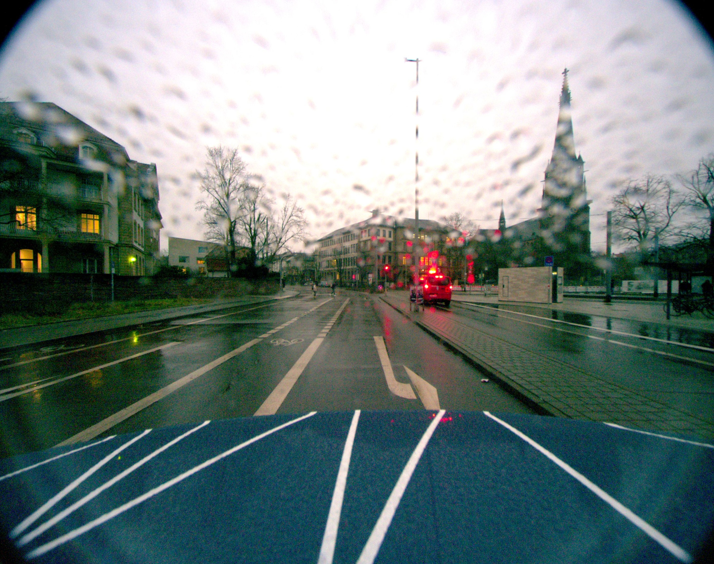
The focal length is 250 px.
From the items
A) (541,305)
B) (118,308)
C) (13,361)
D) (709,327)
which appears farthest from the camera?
(541,305)

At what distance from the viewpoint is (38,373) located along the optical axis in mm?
5178

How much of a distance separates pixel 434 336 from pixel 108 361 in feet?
26.8

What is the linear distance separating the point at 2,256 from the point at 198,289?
19980mm

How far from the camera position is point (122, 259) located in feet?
101

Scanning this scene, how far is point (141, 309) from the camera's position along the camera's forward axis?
49.5 feet

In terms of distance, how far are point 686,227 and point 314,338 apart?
5633cm

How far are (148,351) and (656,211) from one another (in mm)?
72812

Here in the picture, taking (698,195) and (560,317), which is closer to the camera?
(560,317)

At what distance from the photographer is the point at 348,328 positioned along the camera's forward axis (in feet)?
31.1

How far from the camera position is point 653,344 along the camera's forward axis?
7117 mm

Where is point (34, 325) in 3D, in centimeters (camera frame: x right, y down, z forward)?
(-1226, 155, 947)

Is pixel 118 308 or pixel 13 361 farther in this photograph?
pixel 118 308

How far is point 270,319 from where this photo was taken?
12.4 meters

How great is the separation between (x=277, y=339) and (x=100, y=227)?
3678 cm

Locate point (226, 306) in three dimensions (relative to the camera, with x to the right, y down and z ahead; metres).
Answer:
(-9.82, 1.60, 18.60)

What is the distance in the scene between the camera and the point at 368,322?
34.4 ft

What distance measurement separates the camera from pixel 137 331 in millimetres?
9942

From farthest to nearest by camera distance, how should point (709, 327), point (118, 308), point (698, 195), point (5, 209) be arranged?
1. point (698, 195)
2. point (5, 209)
3. point (118, 308)
4. point (709, 327)

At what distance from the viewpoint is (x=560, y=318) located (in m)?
19.0

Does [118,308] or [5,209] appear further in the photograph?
[5,209]

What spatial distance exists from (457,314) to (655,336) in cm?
665

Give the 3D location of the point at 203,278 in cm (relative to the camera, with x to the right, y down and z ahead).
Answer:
(-1671, -71, 2712)
